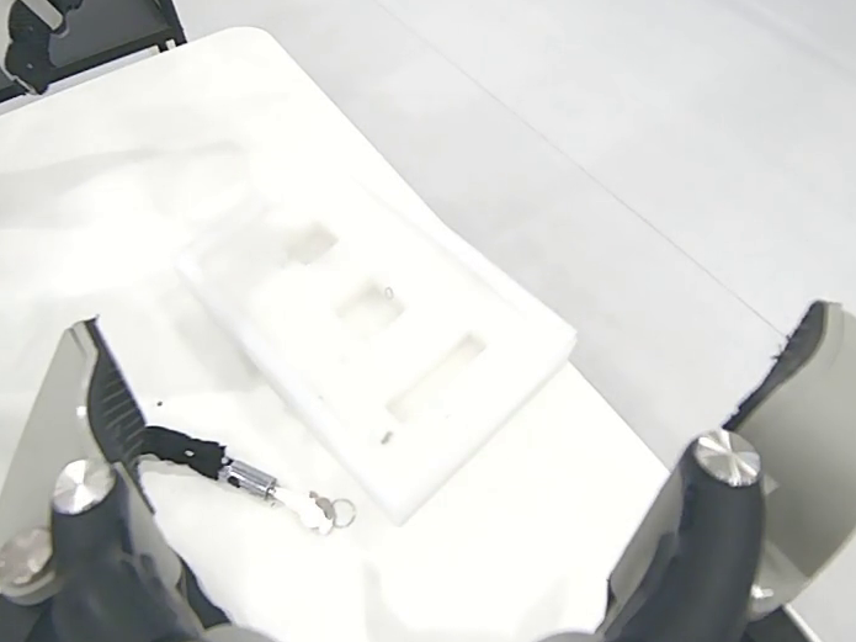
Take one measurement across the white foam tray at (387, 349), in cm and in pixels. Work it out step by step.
Physical size ≈ 20.7 cm
Edges: (283, 400), (454, 235)
Size in the image = √((454 - 283)² + (400 - 235)²) = 238 px
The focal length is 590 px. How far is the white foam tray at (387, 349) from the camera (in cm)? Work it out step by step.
Distance = focal length × physical size / size in the image = 590 × 20.7 / 238 = 51.3 cm
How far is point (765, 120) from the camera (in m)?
1.51
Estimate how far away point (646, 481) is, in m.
0.45
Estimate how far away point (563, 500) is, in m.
0.44
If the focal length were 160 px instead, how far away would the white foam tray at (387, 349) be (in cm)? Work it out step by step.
Distance = focal length × physical size / size in the image = 160 × 20.7 / 238 = 13.9 cm
